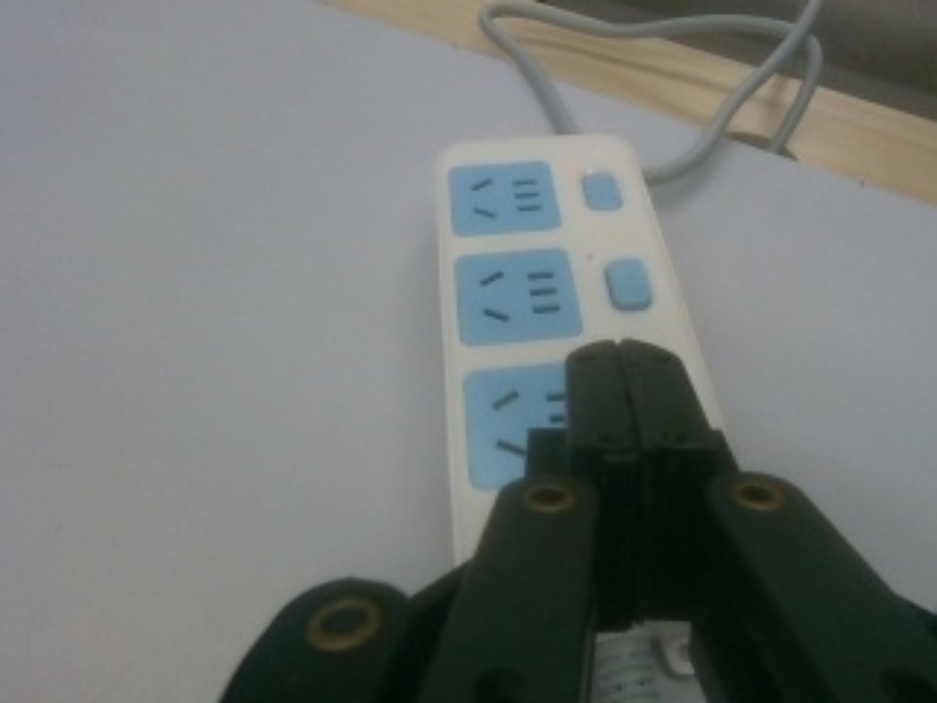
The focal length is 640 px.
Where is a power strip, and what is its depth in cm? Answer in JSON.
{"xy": [560, 282], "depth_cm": 18.8}
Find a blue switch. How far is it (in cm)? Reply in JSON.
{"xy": [628, 285], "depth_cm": 18.6}
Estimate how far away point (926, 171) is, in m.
0.304
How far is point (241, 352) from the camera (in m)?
0.206
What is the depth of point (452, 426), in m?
0.160
